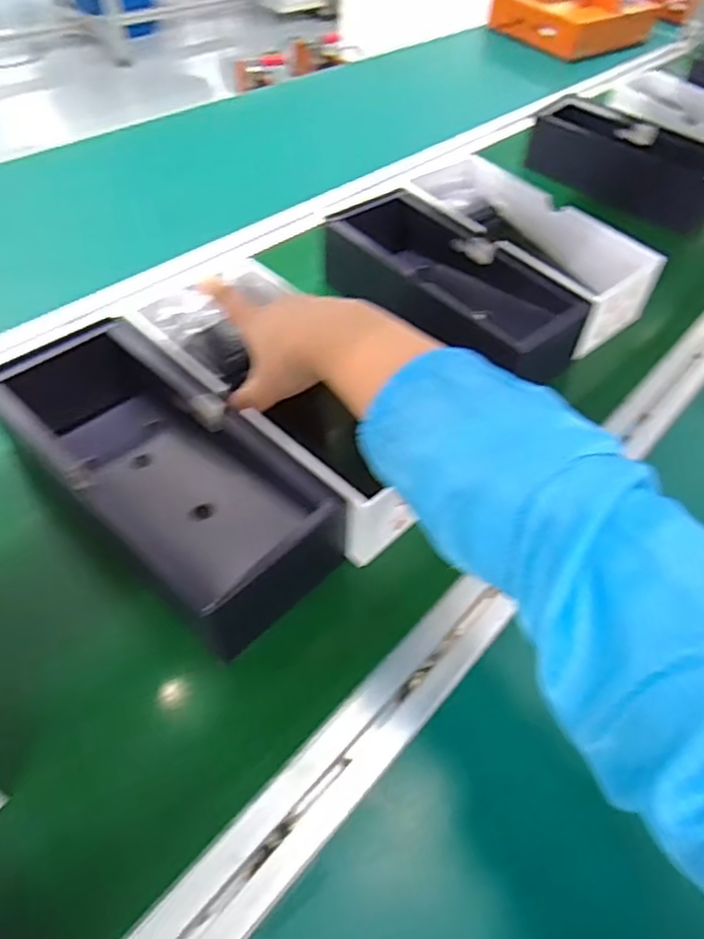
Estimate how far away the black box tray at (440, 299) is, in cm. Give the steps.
Edge pixels: (325, 222), (578, 341)
Real span ≈ 27.6 cm
Span in the image = √((578 - 325)² + (341 - 222)²) = 280 px
Focal length ≈ 630 px
Distance from the camera = focal length × real span / span in the image = 630 × 27.6 / 280 = 62.1 cm
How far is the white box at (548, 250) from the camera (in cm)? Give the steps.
Edge pixels: (466, 156), (630, 325)
Real span ≈ 25.2 cm
Span in the image = √((630 - 466)² + (325 - 156)²) = 235 px
Distance from the camera = focal length × real span / span in the image = 630 × 25.2 / 235 = 67.6 cm
